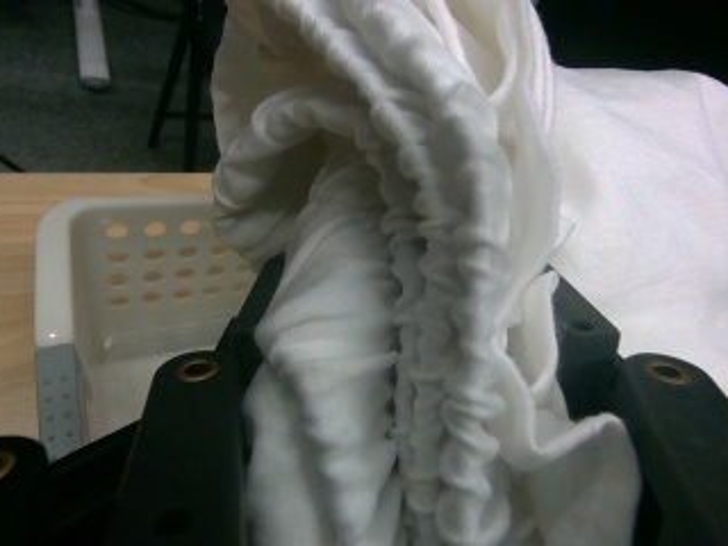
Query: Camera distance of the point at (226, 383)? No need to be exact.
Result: 7 centimeters
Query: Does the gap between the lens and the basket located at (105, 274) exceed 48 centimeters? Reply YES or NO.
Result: NO
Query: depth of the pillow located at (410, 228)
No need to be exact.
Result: 7 centimeters
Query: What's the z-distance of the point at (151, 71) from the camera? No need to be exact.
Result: 137 centimeters
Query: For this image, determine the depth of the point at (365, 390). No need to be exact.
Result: 7 centimeters
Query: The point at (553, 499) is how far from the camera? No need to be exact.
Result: 6 centimeters
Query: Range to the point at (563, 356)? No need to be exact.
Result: 8 centimeters
